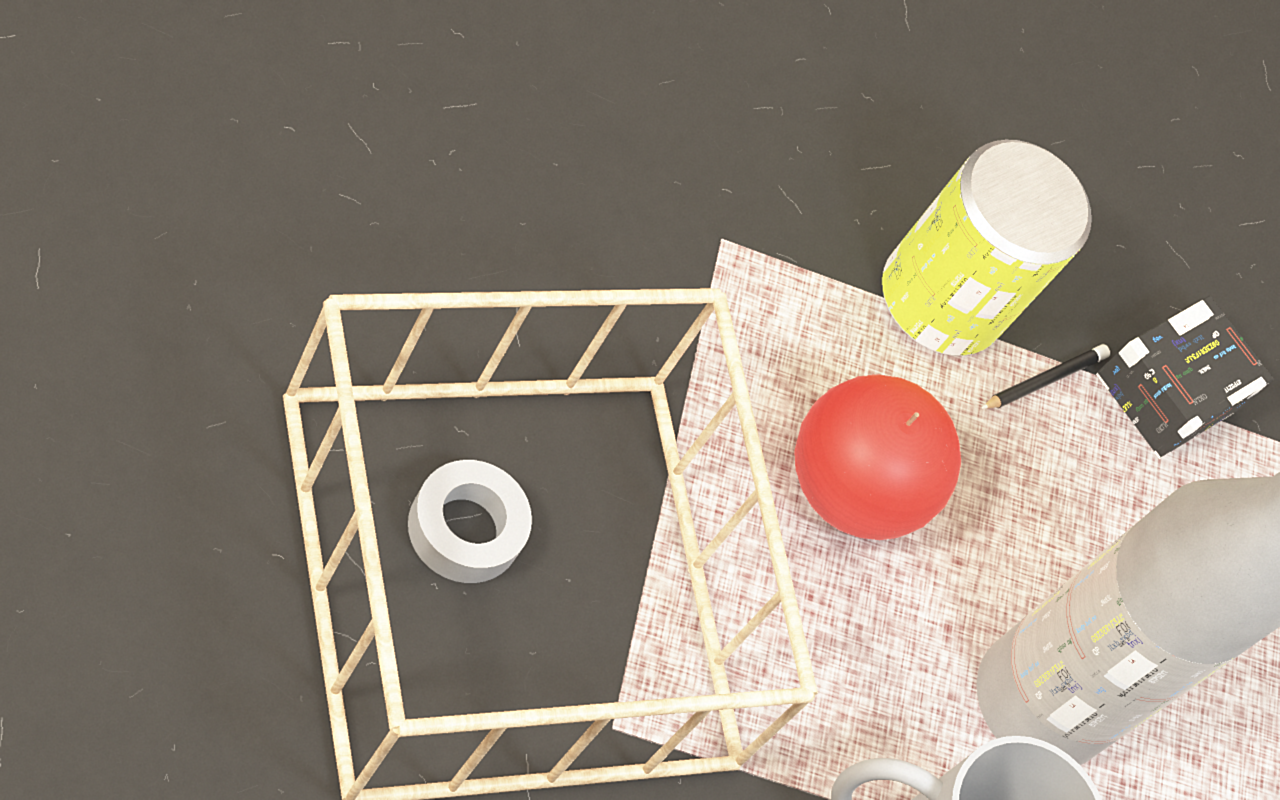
the can at pixel x=986, y=247 distance from viewpoint:
1.3 meters
closer one (the box at pixel x=1184, y=376, point x=512, y=297):
Point x=512, y=297
range point x=181, y=708 to the box at pixel x=1184, y=376:
0.6 meters
the pen at pixel x=1048, y=377 range from camera:
1.4 meters
Euclidean point x=762, y=179–the pen at pixel x=1048, y=377:
0.2 meters
